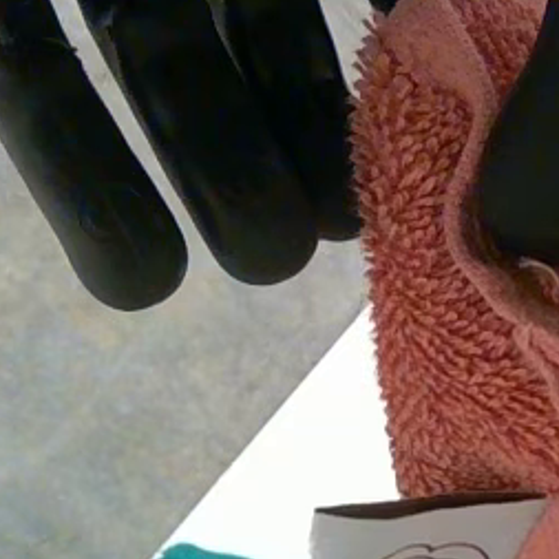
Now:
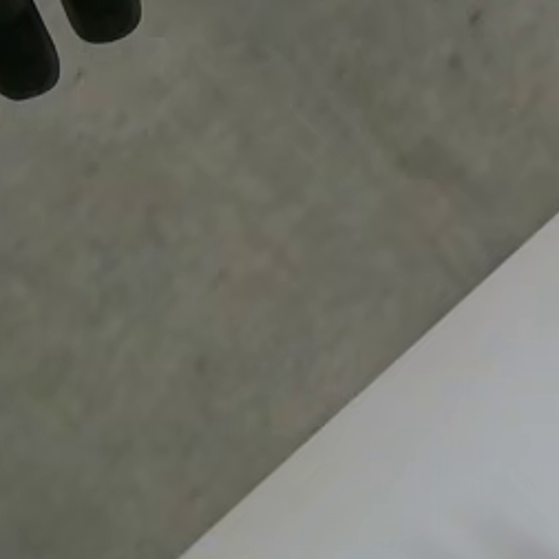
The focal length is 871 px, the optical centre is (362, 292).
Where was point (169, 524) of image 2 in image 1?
[230, 420]
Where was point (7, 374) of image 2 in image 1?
[56, 297]
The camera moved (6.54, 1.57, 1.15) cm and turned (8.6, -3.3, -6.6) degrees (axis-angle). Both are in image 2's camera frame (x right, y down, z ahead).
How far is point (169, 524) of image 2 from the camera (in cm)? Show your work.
Match in image 1: (230, 420)
Lens distortion: small
Without the rotation = (230, 420) rotated by (-8.6, 3.3, 6.6) degrees = (256, 542)
Disparity in x = 256 - 169 = 87 px
Pixels from centre = 256 - 362 = -106 px
Depth = (focal length * move right - pixels from centre * move ahead) / disparity = (871 * 6.54 - (-106) * 1.15) / 87 = (5696.34 - (-121.9)) / 87 = 5818.24 / 87 = 66.9 cm
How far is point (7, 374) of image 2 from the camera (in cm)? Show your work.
Match in image 1: (56, 297)
Lens distortion: small
Without the rotation = (56, 297) rotated by (-8.6, 3.3, 6.6) degrees = (103, 395)
Disparity in x = 103 - 7 = 96 px
Pixels from centre = 103 - 362 = -259 px
Depth = (focal length * move right - pixels from centre * move ahead) / disparity = (871 * 6.54 - (-259) * 1.15) / 96 = (5696.34 - (-297.85)) / 96 = 5994.19 / 96 = 62.4 cm
